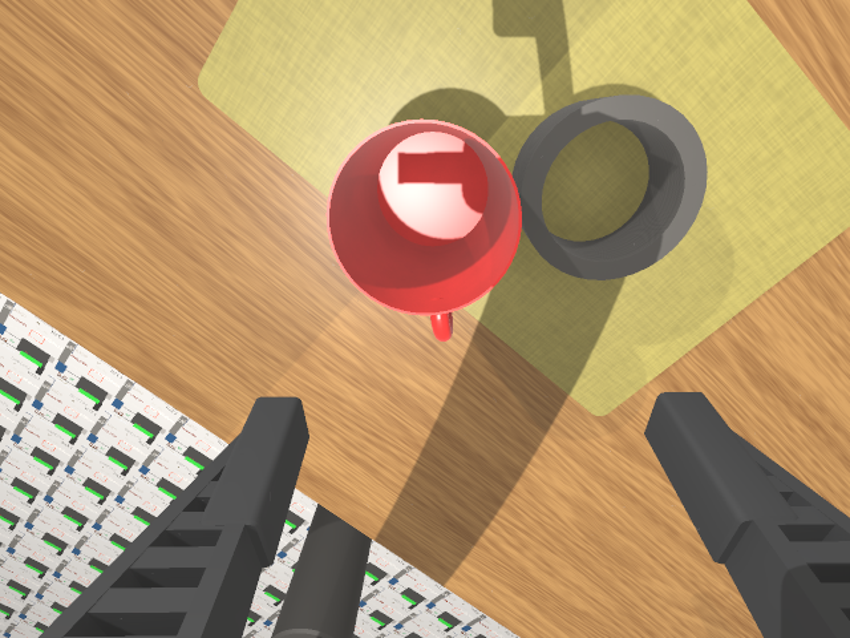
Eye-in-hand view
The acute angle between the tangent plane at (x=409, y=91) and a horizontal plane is 0°.
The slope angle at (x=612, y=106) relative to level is 0°.
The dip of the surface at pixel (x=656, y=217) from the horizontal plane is 90°.
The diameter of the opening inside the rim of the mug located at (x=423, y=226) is 8.5 cm.
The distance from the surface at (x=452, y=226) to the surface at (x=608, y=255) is 10.1 cm.
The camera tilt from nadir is 24°.
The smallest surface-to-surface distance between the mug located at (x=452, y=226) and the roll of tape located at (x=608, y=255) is 0.9 cm.
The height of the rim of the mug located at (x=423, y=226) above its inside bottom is 10.2 cm.
